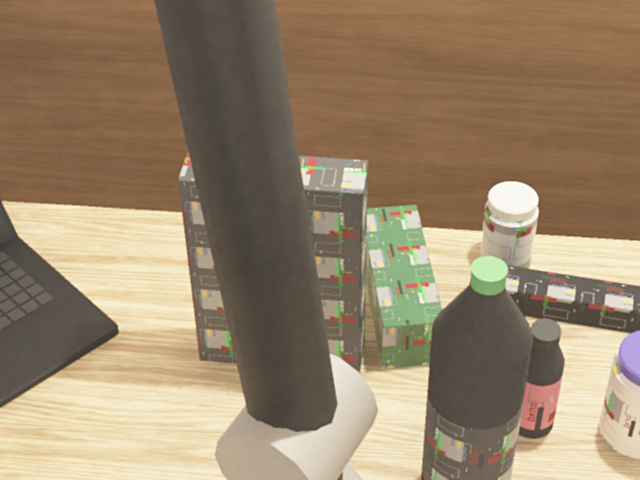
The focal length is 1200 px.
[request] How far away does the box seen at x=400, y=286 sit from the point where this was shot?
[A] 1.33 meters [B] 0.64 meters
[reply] A
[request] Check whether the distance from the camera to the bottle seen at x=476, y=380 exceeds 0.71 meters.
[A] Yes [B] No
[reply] A
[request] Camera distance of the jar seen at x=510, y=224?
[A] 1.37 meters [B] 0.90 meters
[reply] A
